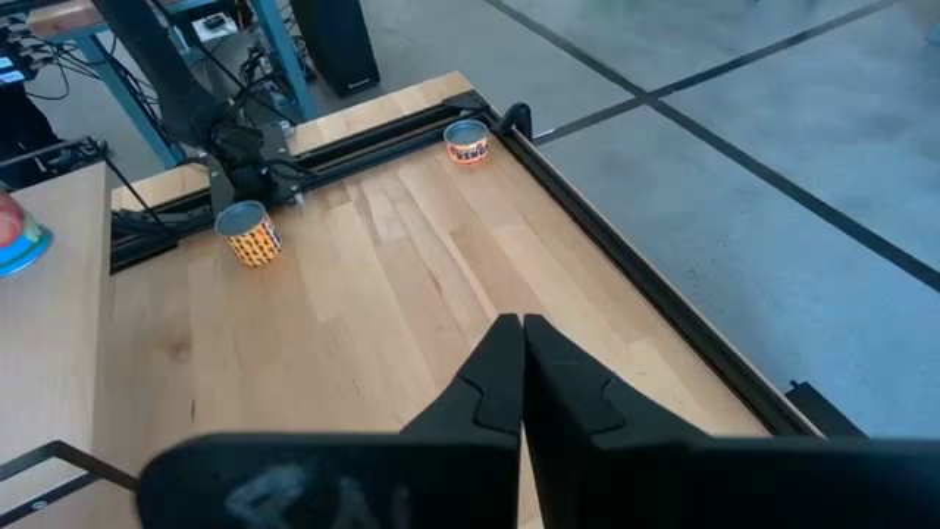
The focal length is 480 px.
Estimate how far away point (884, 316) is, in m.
1.376
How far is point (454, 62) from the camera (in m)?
2.772
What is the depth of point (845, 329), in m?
1.362
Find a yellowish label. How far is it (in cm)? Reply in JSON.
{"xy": [251, 237], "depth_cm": 59.6}
